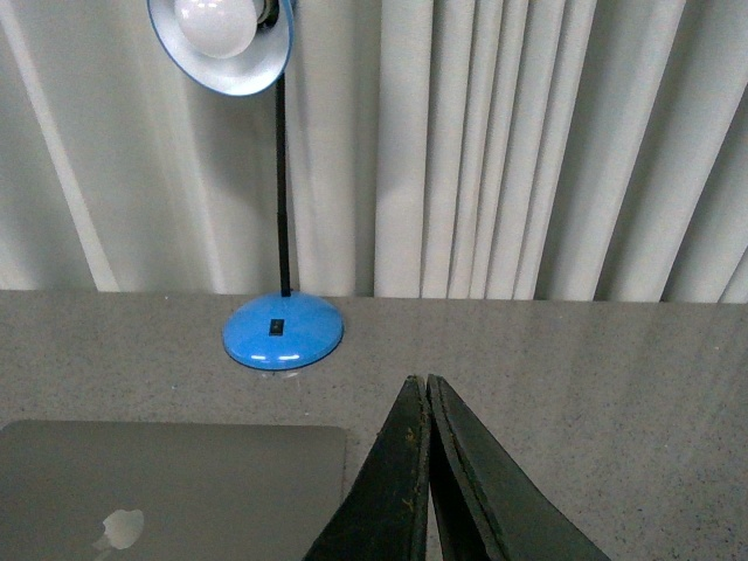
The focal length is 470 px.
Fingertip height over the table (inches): 10.3
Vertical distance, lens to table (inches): 13.1
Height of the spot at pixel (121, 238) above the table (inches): 3.1
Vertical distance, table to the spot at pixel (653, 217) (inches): 4.7
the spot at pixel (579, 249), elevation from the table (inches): 2.9
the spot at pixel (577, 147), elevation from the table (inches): 7.8
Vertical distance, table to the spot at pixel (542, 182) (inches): 6.6
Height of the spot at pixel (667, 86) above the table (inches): 10.5
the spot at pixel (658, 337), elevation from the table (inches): 0.0
